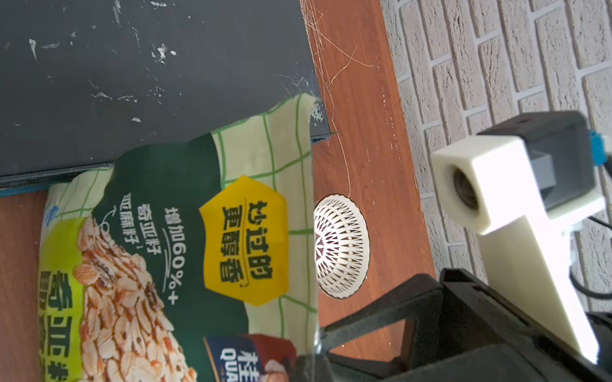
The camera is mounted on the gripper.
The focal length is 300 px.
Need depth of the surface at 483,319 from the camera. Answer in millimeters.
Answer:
Somewhere near 132 mm.
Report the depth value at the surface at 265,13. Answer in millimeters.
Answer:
Somewhere near 344 mm.
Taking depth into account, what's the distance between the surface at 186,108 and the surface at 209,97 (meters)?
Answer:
Roughly 0.026 m in a straight line.
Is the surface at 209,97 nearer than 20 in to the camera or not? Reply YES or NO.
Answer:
YES
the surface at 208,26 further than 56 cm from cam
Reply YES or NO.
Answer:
NO
